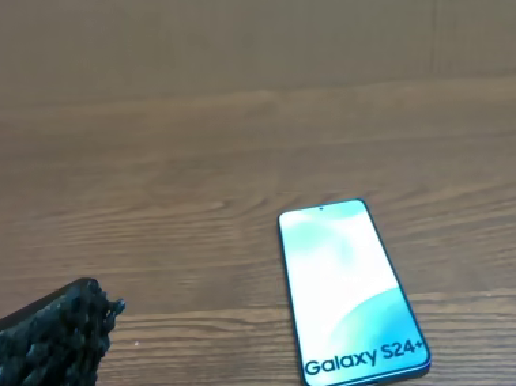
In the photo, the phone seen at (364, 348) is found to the right of the gripper.
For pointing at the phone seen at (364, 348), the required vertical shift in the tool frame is down.
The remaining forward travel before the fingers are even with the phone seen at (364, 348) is 10.9cm.
